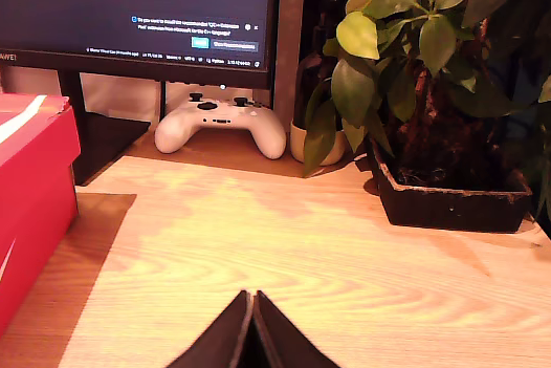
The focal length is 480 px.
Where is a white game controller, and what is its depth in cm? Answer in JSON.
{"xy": [197, 114], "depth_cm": 57.7}
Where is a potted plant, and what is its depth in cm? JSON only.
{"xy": [441, 44], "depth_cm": 35.5}
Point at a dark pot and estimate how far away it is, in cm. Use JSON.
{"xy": [411, 206], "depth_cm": 42.8}
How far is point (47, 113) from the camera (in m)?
0.371
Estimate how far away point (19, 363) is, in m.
0.294
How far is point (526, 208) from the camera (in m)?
0.419
